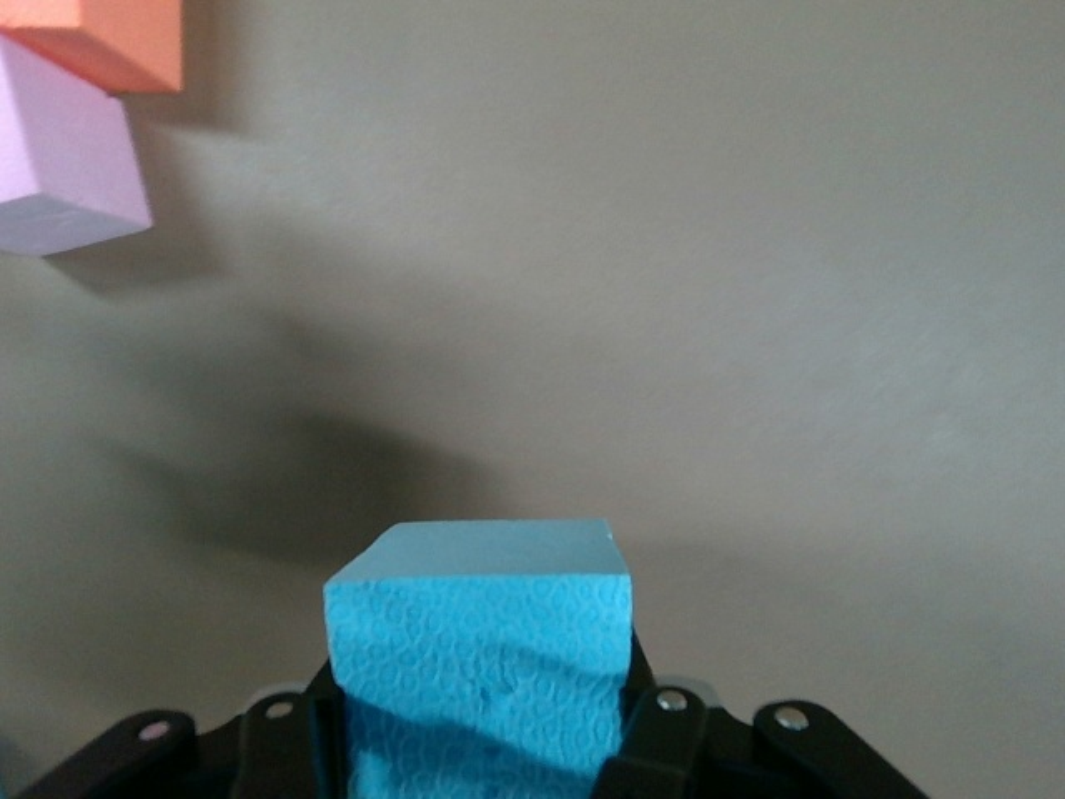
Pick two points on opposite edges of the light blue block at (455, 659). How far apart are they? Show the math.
Actual span ~ 5.6 cm
Edge pixels: (331, 659), (629, 659)
Span in the image = 629 - 331 = 298 px
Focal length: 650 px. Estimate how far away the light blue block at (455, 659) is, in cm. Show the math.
Distance = focal length * actual span / span in the image = 650 * 5.6 / 298 = 12.2 cm
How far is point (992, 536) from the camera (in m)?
0.282
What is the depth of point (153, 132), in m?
0.298
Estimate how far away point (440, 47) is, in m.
0.286
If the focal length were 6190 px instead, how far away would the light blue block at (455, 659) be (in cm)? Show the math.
Distance = focal length * actual span / span in the image = 6190 * 5.6 / 298 = 116.3 cm
